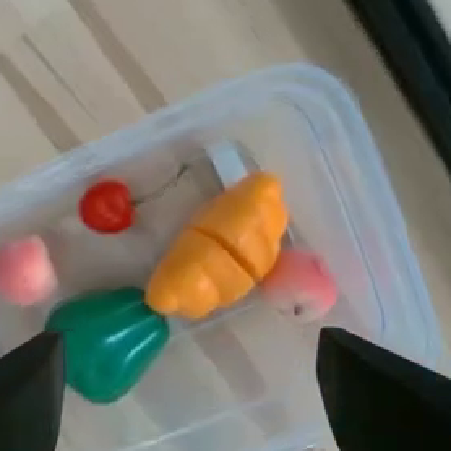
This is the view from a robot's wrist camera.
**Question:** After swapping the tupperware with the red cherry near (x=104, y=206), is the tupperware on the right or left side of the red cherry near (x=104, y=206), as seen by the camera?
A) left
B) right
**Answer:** A

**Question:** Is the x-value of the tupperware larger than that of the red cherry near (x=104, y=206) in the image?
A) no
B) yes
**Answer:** B

